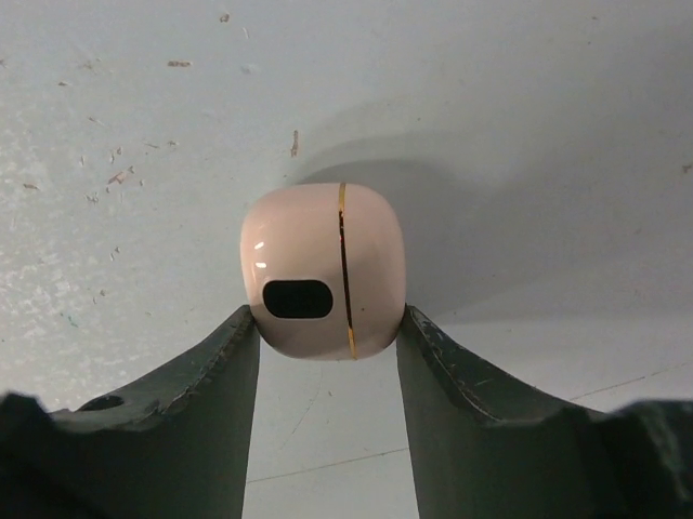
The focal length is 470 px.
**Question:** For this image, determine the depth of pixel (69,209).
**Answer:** Approximately 0.142 metres

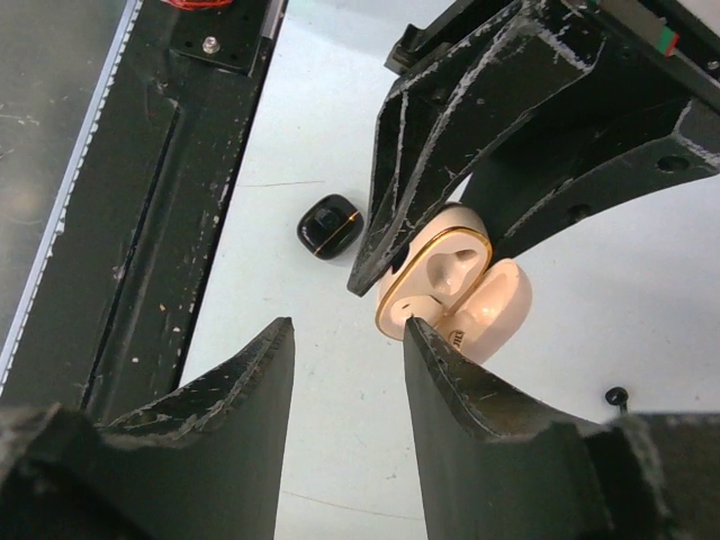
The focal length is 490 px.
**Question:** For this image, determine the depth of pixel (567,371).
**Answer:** Approximately 0.432 metres

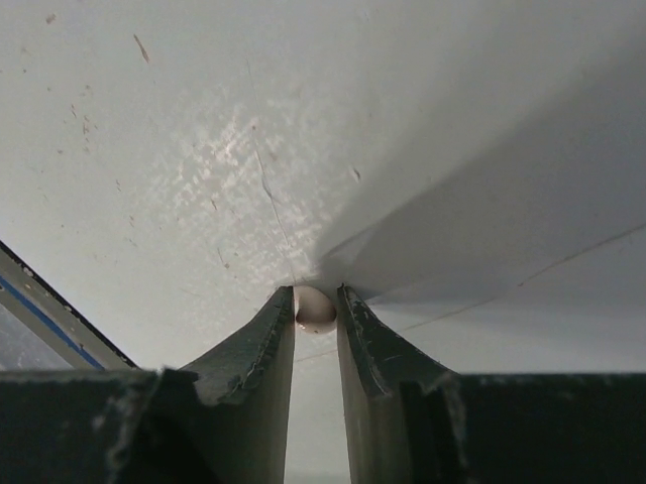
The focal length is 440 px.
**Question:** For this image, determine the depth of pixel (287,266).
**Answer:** Approximately 0.156 metres

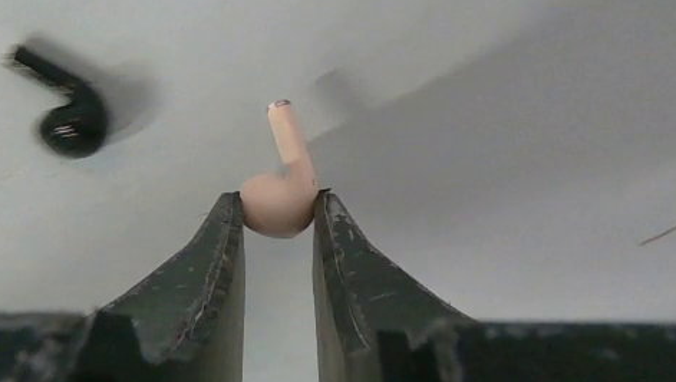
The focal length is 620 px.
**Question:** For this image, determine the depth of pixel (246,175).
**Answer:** Approximately 0.161 metres

